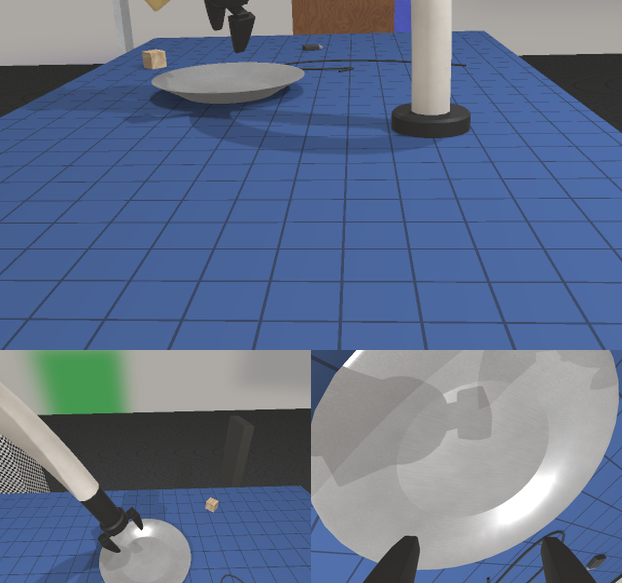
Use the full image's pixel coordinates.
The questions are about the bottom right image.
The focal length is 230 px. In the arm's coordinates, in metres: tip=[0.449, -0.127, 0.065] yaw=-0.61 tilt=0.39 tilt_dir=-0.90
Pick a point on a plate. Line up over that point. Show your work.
Plate: pixel (457, 447)
Spot straight below the gripper: (441, 457)
Error right in the image ~ 0.012 m
Error up in the image ~ 0.006 m
Image right, in the arm's axes = (cos(yaw), sin(yaw)) = (cos(-0.61), sin(-0.61)) = (0.820, -0.573)
Image up, in the arm's axes = (-sin(yaw), cos(yaw)) = (0.573, 0.820)
Move = error right * image right + error up * image up = 0.012 * (0.820, -0.573) + 0.006 * (0.573, 0.820) = (0.013, -0.002) m
Target = tip + move = (0.449, -0.127) + (0.013, -0.002) = (0.462, -0.129) m
Length of the move = sqrt(0.013**2 + (-0.002)**2) = 0.013 m
Lined up already (within 0.02 m)? 0.013 < 0.02, so yes
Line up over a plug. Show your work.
Plug: pixel (596, 562)
Spot straight below the gripper: (441, 457)
Error right in the image ~ 0.258 m
Error up in the image ~ -0.301 m
Image right, in the arm's axes = (cos(yaw), sin(yaw)) = (cos(-0.61), sin(-0.61)) = (0.820, -0.573)
Image up, in the arm's axes = (-sin(yaw), cos(yaw)) = (0.573, 0.820)
Move = error right * image right + error up * image up = 0.258 * (0.820, -0.573) + (-0.301) * (0.573, 0.820) = (0.039, -0.395) m
Target = tip + move = (0.449, -0.127) + (0.039, -0.395) = (0.488, -0.522) m
Length of the move = sqrt(0.039**2 + (-0.395)**2) = 0.397 m
Lined up already (within 0.02 m)? 0.397 >= 0.02, so no
